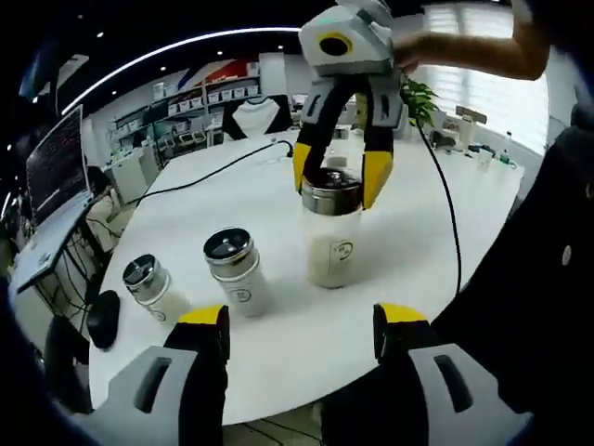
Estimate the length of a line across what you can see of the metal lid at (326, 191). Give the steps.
Real size ≈ 4.6 cm
Opposite edges: (302, 191), (360, 191)
Size in pixels = 360 - 302 = 58 px
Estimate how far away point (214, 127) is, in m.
2.604
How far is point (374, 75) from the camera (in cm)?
13.1
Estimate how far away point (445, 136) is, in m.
0.723
